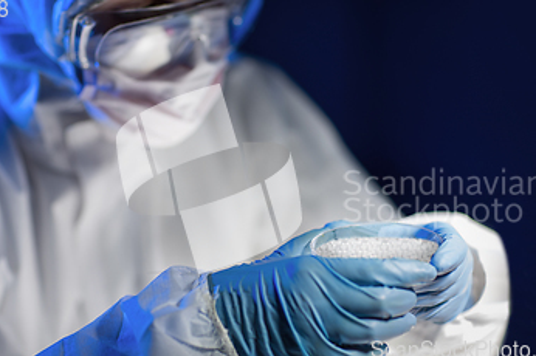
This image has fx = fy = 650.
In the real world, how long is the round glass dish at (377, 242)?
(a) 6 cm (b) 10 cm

(b)

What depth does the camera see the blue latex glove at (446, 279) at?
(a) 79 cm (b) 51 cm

(b)

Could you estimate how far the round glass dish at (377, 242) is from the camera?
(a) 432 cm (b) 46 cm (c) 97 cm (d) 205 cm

(b)

